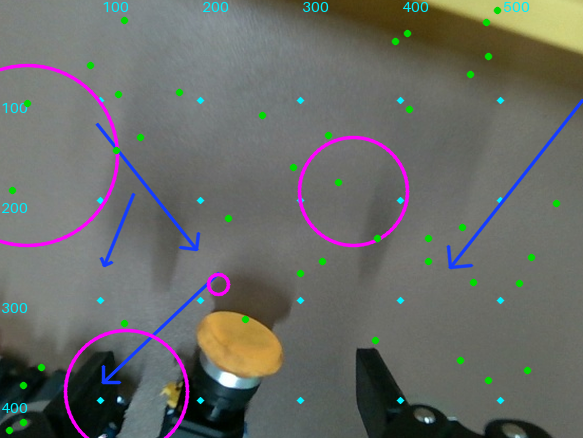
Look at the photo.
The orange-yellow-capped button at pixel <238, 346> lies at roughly 0.16 m from the camera.
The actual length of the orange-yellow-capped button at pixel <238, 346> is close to 0.04 m.
